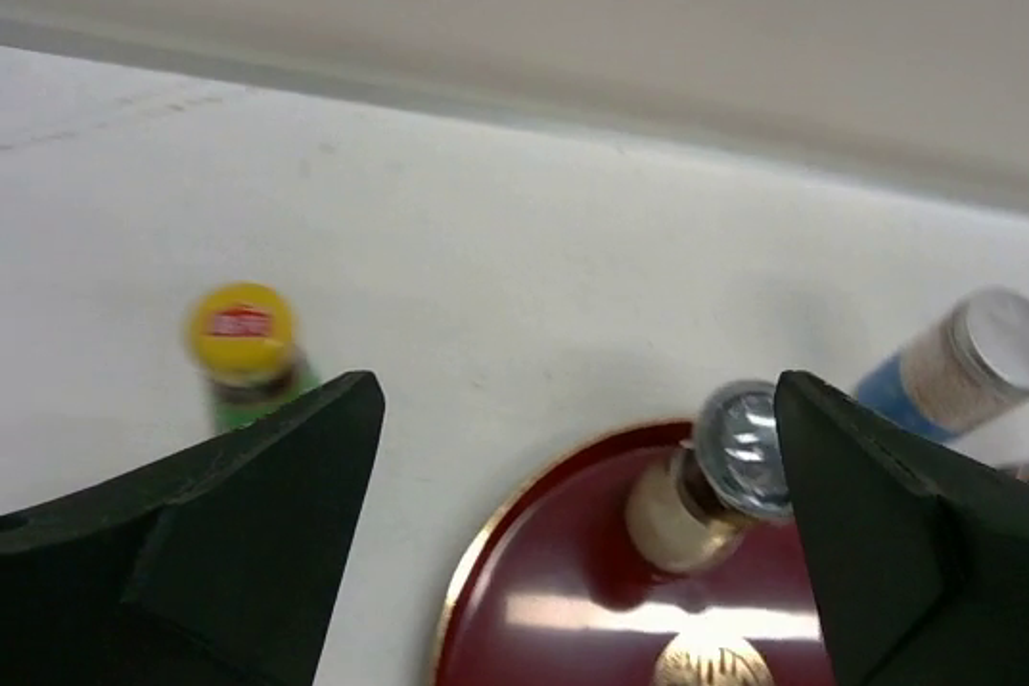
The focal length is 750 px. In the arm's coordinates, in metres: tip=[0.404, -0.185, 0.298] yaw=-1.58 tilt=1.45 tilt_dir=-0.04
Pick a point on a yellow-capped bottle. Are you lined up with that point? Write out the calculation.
Yellow-capped bottle: at (240, 328)
Going straight down, the gripper lands at: (452, 618)
Gap right in the image ≈ -0.090 m
Gap up in the image ≈ 0.056 m
Image right, in the arm's axes = (cos(yaw), sin(yaw)) = (cos(-1.58), sin(-1.58)) = (-0.009, -1.000)
Image up, in the arm's axes = (-sin(yaw), cos(yaw)) = (1.000, -0.009)
Move = gap right × image right + gap up × image up = -0.090 × (-0.009, -1.000) + 0.056 × (1.000, -0.009) = (0.057, 0.089) m
New position = tip + move = (0.404, -0.185) + (0.057, 0.089) = (0.461, -0.096) m
Distance to move = √(0.057² + 0.089²) = 0.106 m
Lined up (within 0.02 m)? 0.106 ≥ 0.02, so no
